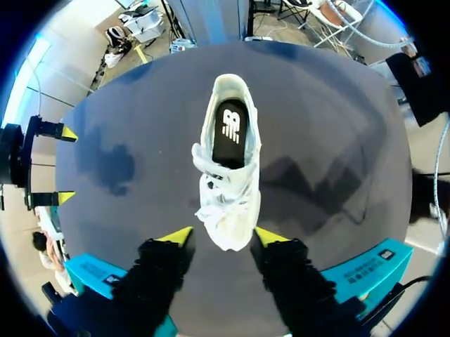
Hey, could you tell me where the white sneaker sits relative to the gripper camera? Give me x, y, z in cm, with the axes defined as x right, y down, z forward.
(0.4, -3.0, 25.7)
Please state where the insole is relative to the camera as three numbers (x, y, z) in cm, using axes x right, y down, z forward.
(1.5, -10.1, 24.7)
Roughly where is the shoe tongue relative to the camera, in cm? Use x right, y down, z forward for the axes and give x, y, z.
(0.5, 0.9, 19.9)
